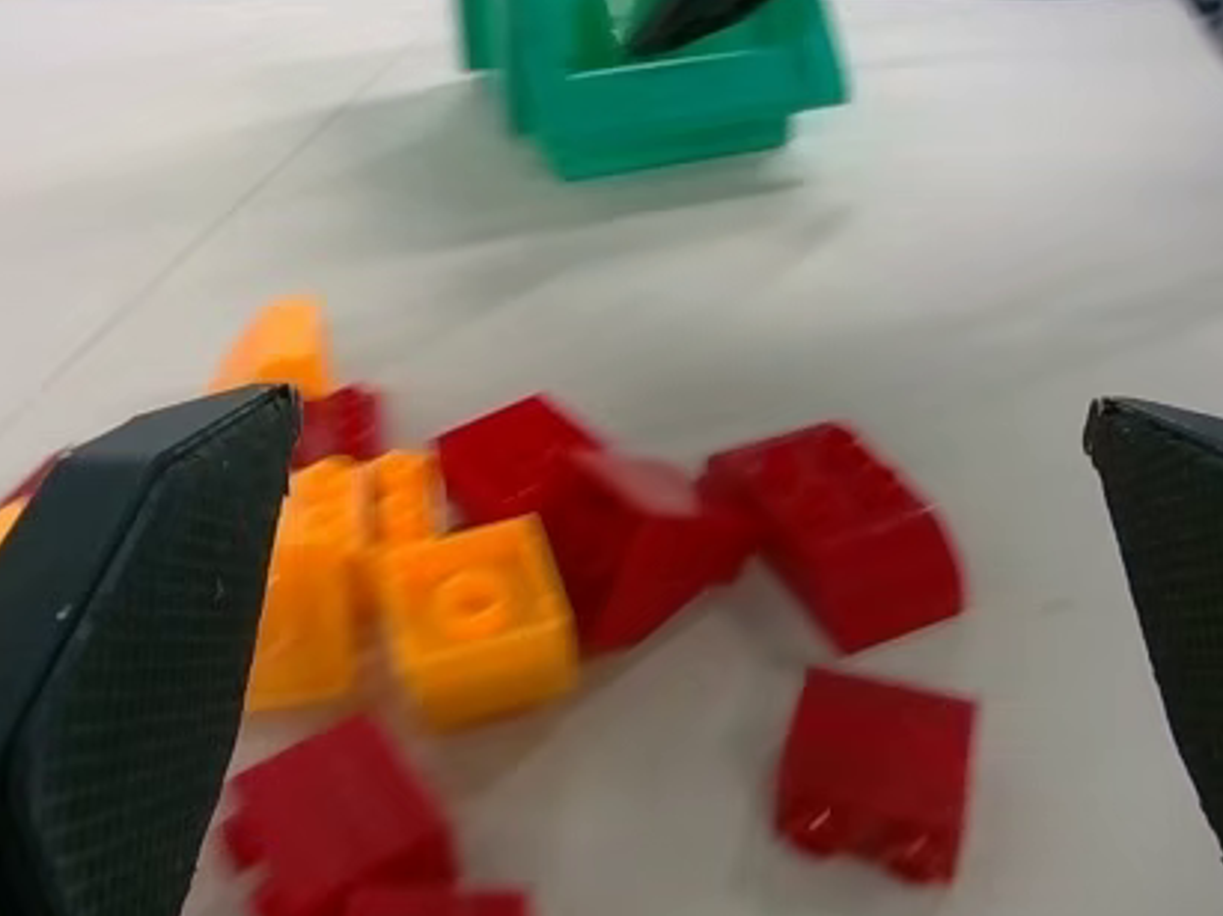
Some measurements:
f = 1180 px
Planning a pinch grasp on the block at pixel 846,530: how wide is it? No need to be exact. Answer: 3 cm.
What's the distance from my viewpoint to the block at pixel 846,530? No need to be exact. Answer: 24 cm.
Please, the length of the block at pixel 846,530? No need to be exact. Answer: 5 cm.
